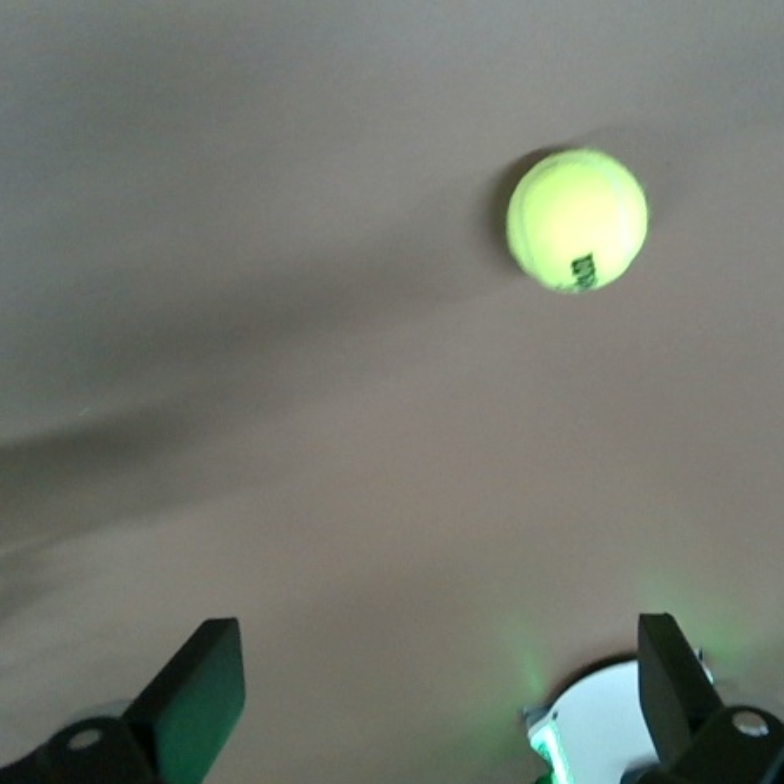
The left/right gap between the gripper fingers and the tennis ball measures 0.053 m right.
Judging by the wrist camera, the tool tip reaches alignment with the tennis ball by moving up.
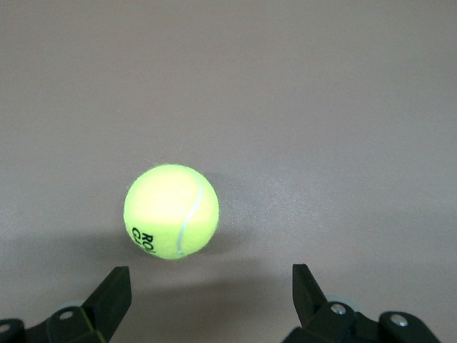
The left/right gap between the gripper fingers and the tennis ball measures 0.027 m left.
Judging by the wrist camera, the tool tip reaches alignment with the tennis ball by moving up.
